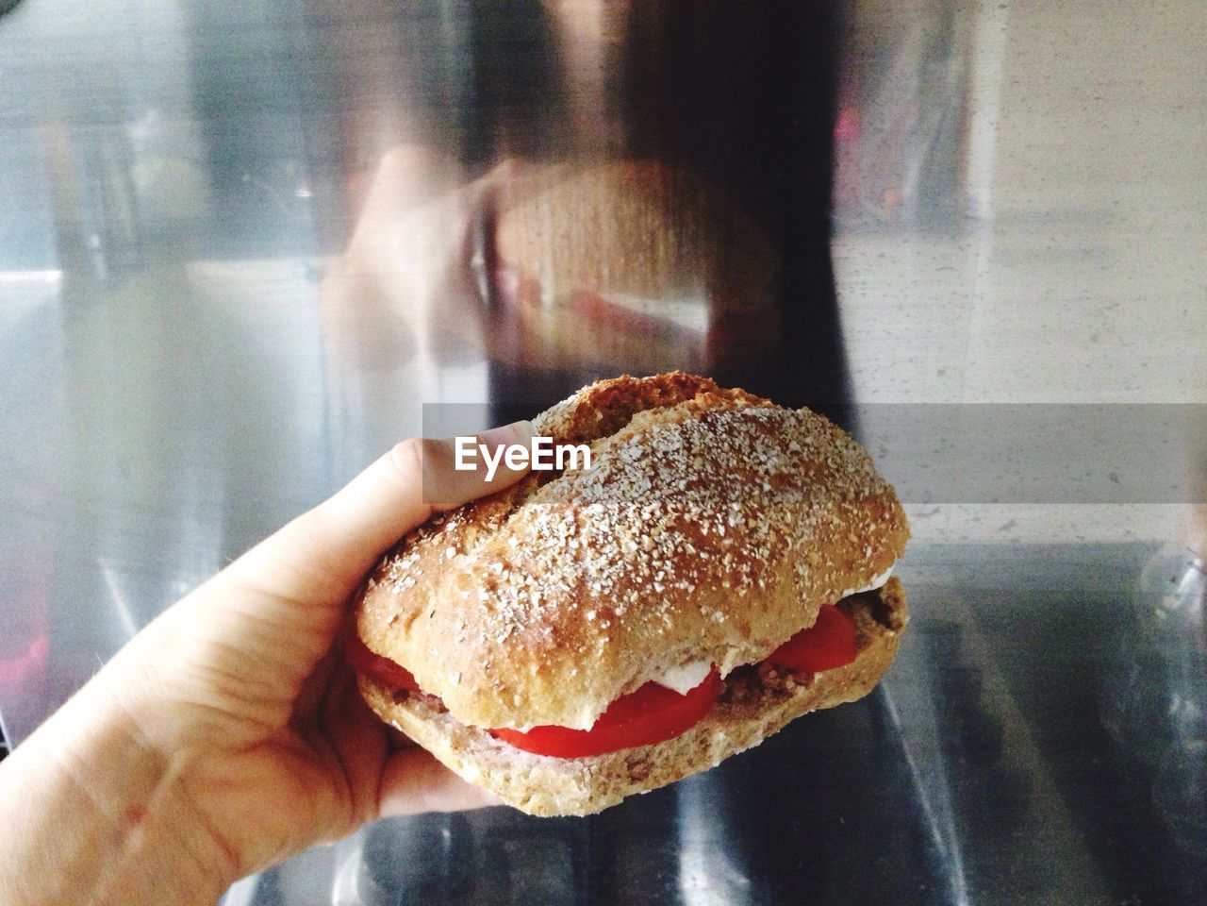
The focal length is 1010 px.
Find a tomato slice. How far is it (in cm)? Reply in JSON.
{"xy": [625, 721], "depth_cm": 19.6}
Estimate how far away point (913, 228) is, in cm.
23.7
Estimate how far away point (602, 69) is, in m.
0.236
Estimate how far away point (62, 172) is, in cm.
26.3
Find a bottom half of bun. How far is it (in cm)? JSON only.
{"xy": [668, 758], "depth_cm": 21.2}
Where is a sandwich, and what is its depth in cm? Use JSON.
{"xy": [636, 599], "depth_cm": 18.8}
